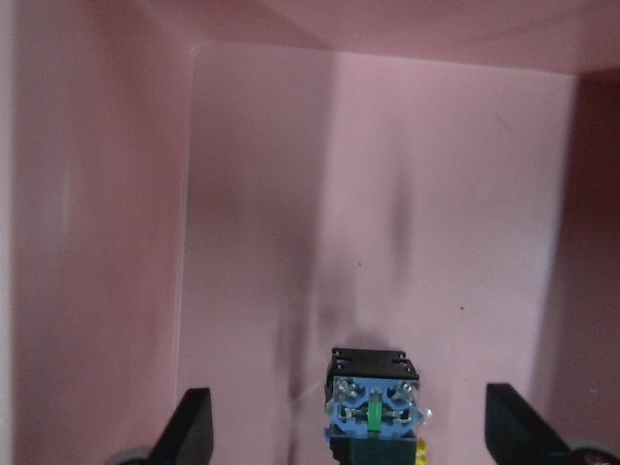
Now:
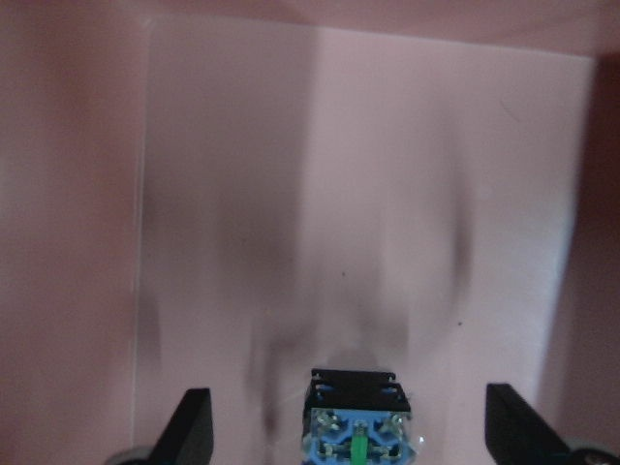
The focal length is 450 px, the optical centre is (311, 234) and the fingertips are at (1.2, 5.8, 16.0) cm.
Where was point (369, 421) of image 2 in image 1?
[383, 389]
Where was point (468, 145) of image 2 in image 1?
[467, 152]
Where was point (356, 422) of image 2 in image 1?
[371, 389]
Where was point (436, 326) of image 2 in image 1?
[441, 311]
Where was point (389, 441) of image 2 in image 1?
[401, 406]
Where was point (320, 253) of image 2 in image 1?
[338, 246]
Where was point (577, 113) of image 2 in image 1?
[563, 124]
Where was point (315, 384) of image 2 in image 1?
[335, 359]
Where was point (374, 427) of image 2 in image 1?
[387, 394]
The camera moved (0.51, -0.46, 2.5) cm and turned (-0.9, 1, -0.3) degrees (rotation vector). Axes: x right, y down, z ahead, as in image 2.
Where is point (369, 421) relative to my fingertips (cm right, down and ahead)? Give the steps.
In image 1: (383, 389)
Lens distortion: small
With the camera's turn undone = (383, 389) rotated by (0.9, -1, 0.3) degrees = (374, 381)
Parallax in y = 381 - 421 = -40 px
Pixels from centre = 381 - 234 = 147 px
Depth = (focal length * move down - pixels from centre * move ahead) / parallax = (450 * (-0.46) - 147 * 2.5) / (-40) = (-207 - 367.5) / (-40) = -574.5 / (-40) = 14.4 cm
Right of the camera = (x - centre x) * depth / focal length = (369 - 311) * 14.4 / 450 = 1.9 cm
Down from the camera = (y - centre y) * depth / focal length = (421 - 234) * 14.4 / 450 = 6.0 cm
Offset = (right, down, depth) - fingertips = (1.9, 6.0, 14.4) - (1.2, 5.8, 16.0) = (0.7, 0.2, -1.6) cm
If I closed now, would that point be between the fingertips? yes
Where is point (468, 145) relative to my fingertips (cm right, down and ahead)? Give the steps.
In image 1: (467, 152)
Lens distortion: small
With the camera's turn undone = (467, 152) rotated by (0.9, -1, 0.3) degrees = (459, 146)
Parallax in x = 459 - 468 = -9 px, too small to triangulate
Depth by eye ≈ 15.8 cm
Right of the camera = (x - centre x) * depth / focal length = (468 - 311) * 15.8 / 450 = 5.5 cm
Down from the camera = (y - centre y) * depth / focal length = (145 - 234) * 15.8 / 450 = -3.1 cm
Offset = (right, down, depth) - fingertips = (5.5, -3.1, 15.8) - (1.2, 5.8, 16.0) = (4.3, -8.9, -0.2) cm
If I closed now, would that point be between the fingertips? no
